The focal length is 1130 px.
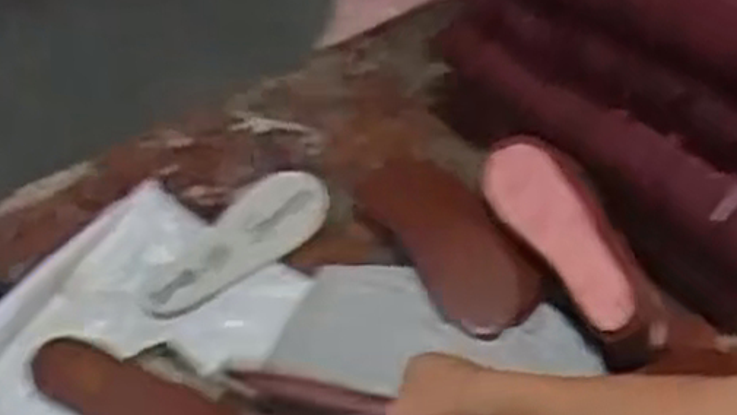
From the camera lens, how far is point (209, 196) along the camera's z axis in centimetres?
112.2

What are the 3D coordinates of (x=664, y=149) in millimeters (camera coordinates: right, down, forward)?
(251, -49, 948)

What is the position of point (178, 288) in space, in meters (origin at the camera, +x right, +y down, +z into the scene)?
(-0.167, 0.072, 1.012)

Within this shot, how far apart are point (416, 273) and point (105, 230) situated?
28.2cm

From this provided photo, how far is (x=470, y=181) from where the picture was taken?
1.139 metres

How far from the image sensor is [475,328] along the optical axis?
0.989m

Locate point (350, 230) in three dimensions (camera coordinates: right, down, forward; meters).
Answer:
(-0.016, 0.022, 1.082)

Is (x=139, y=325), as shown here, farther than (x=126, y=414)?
Yes

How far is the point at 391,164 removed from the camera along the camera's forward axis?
1156mm

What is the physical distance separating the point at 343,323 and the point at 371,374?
0.167ft

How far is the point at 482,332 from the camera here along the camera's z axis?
983 millimetres

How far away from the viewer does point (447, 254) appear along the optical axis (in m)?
1.045

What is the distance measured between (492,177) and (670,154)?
0.176 metres

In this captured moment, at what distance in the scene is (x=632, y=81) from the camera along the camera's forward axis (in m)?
0.954

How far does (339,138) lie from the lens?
121.0 centimetres

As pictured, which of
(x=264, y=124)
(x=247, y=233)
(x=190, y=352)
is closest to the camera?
(x=190, y=352)

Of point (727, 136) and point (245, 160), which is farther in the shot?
point (245, 160)

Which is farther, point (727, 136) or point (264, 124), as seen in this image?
point (264, 124)

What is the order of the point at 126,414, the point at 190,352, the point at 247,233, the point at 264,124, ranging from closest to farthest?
the point at 126,414 < the point at 190,352 < the point at 247,233 < the point at 264,124

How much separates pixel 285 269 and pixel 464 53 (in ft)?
0.990

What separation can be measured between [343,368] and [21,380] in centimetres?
26.3

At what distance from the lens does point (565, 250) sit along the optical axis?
98.4cm

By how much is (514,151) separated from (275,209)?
24.7 centimetres
